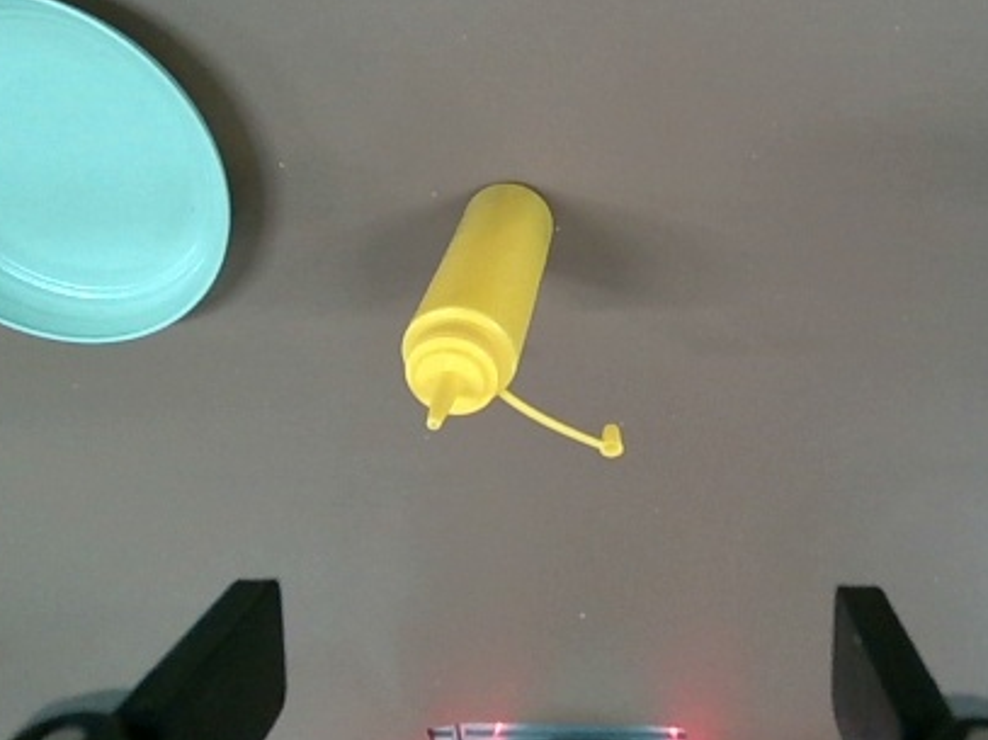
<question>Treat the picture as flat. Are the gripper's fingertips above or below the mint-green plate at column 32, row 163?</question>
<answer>Below</answer>
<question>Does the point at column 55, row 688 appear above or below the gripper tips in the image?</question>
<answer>Below</answer>
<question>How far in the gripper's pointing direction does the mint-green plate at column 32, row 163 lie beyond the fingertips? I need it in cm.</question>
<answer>31.7 cm</answer>
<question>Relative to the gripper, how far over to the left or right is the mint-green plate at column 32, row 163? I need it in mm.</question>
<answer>Left: 286 mm</answer>
